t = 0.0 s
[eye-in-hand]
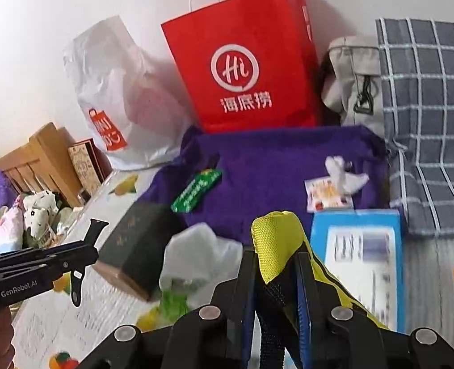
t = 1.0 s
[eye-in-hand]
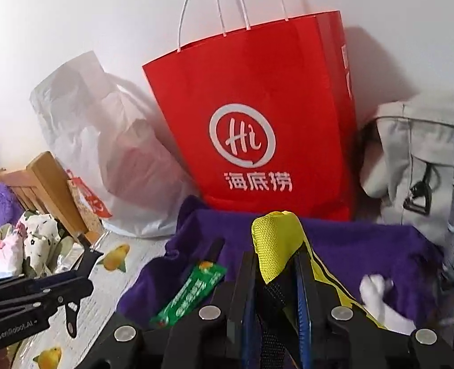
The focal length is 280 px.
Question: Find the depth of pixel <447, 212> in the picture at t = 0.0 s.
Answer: 9.2in

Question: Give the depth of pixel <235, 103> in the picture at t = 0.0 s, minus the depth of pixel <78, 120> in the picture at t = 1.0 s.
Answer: 5.4in

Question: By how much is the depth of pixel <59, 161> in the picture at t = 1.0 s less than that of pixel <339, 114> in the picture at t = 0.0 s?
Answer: 2.8in

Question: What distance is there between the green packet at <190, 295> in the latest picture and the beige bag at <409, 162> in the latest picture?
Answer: 12.4in

